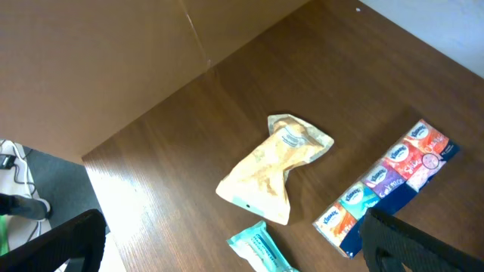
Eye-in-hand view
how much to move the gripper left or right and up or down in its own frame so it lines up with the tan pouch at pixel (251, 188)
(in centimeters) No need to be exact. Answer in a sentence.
To line the gripper up with the tan pouch at pixel (251, 188) in its own frame, it should move 2 cm to the right and 22 cm down.
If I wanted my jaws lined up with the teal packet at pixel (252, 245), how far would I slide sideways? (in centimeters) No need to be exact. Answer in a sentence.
Seen from the wrist camera, the teal packet at pixel (252, 245) is offset from the fingertips by 2 cm to the right.
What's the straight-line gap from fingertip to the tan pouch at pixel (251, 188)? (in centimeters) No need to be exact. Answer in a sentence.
The gap between the jaw tips and the tan pouch at pixel (251, 188) is about 38 cm.
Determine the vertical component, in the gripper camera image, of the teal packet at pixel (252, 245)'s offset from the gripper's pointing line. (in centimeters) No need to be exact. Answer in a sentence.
The TCP, moving up or down in the tool frame to center on the teal packet at pixel (252, 245), needs to go 28 cm down.
